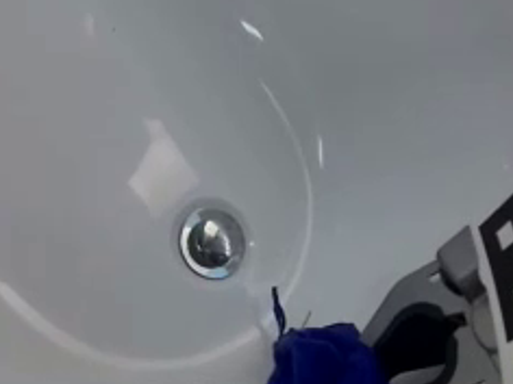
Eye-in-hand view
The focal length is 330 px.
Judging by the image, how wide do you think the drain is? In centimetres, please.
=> 6.4 centimeters.
